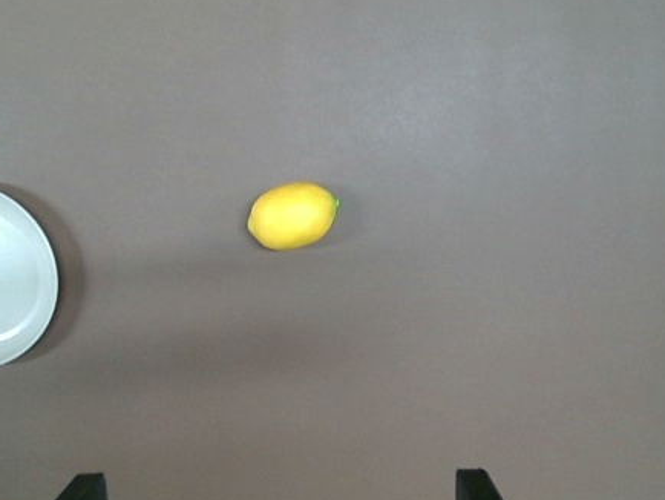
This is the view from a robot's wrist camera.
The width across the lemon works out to 81 millimeters.
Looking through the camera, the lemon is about 561 millimeters away.
